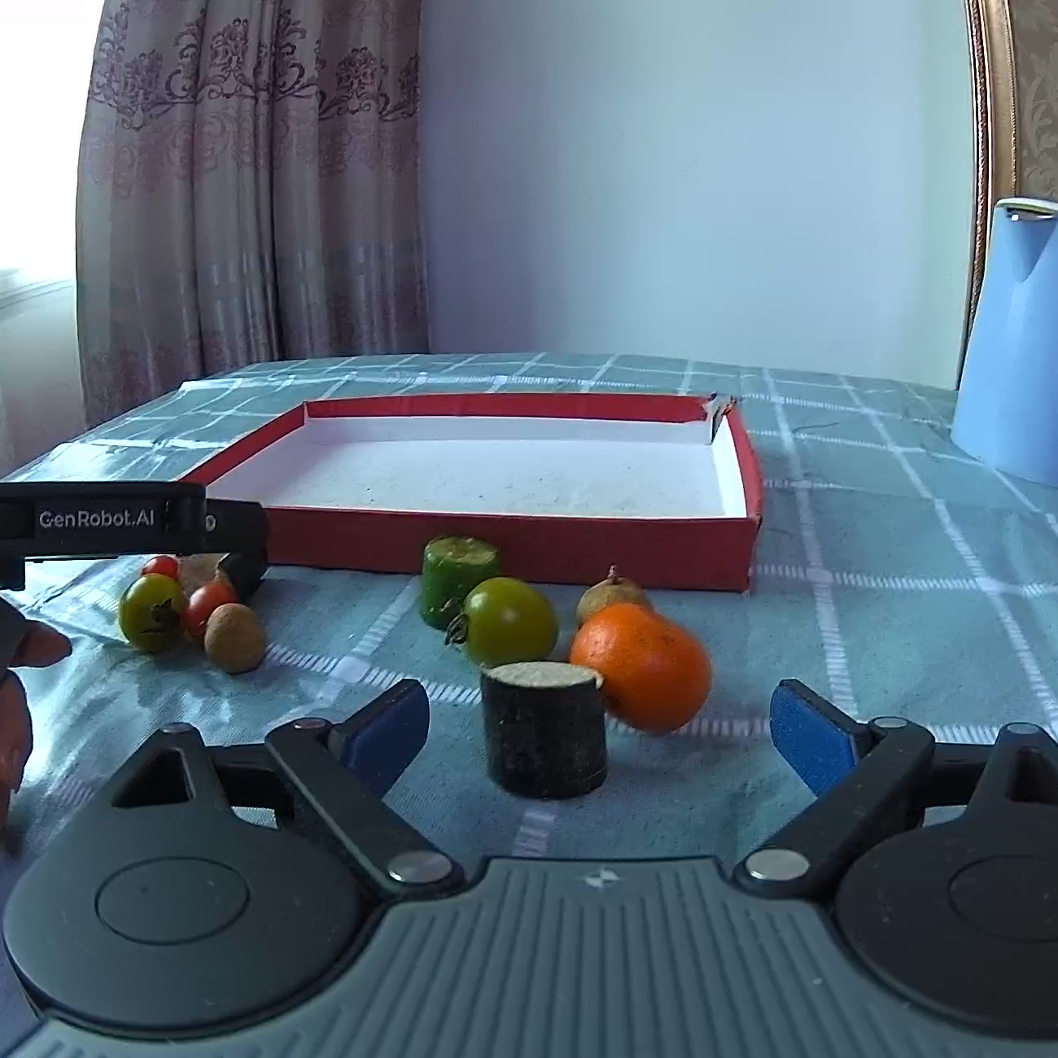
Q: Find the true width of the dark cut cylinder. Give it in centimetres. No need to be exact.
A: Around 3 cm across.
Q: How far is the blue kettle at pixel [1033, 343] from the green tomato at pixel [509, 620] in centimetres? No need to be exact.
A: Best guess: 44 cm.
Q: For the blue kettle and the dark cut cylinder, which is farther from the camera?
A: The blue kettle is further away.
